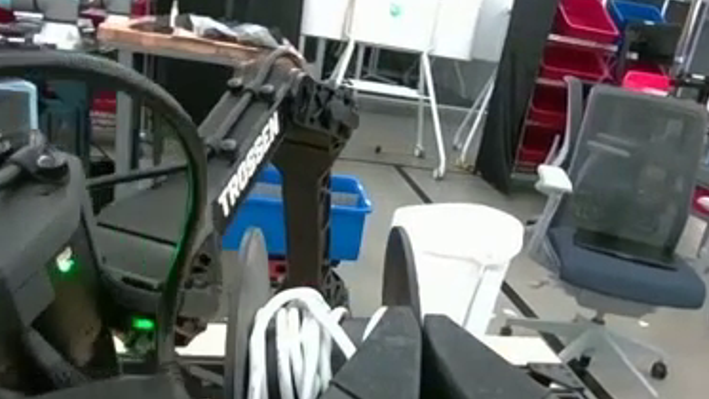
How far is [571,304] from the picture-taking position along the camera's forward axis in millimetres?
2932

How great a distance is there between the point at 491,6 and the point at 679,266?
3.472 metres

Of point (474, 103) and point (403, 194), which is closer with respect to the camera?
point (403, 194)

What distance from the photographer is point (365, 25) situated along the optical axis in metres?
4.959

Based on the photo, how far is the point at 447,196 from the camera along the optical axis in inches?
174.04

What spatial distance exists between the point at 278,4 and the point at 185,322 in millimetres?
3685

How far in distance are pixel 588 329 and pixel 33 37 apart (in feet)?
7.763

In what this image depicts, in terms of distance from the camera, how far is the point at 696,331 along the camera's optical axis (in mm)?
2956

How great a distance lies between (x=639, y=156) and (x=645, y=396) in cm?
91.8

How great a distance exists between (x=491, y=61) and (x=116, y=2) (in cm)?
328.6

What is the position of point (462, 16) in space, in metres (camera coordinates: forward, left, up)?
(5.037, -0.875, 1.473)

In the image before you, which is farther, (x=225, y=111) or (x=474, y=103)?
(x=474, y=103)

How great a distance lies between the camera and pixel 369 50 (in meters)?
5.277

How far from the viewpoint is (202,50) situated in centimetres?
233.0

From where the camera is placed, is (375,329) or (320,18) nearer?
(375,329)

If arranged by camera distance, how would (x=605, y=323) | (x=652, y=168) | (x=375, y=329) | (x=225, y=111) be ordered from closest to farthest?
(x=375, y=329) → (x=225, y=111) → (x=652, y=168) → (x=605, y=323)

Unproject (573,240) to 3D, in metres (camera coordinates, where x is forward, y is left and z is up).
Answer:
(2.316, -0.828, -0.156)

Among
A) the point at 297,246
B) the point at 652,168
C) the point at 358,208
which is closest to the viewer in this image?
the point at 297,246

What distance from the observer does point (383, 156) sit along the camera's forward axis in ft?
17.241

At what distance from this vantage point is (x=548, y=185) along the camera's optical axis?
7.048 feet

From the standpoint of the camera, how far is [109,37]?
231.1cm

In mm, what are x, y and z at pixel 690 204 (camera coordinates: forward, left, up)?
(2349, -1296, -20)

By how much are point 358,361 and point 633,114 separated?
2.556 meters
